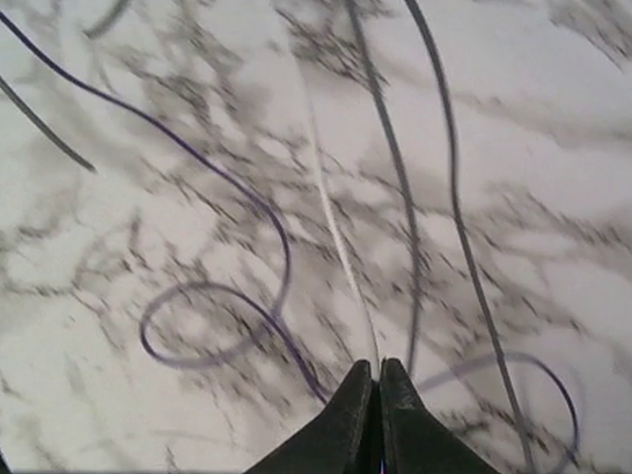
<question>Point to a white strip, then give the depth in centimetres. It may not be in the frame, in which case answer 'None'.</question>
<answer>(329, 214), 30.1 cm</answer>
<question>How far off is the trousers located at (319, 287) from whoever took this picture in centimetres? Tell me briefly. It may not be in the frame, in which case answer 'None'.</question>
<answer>None</answer>
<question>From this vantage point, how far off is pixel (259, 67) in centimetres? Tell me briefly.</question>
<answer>I'd say 35.2 cm.</answer>
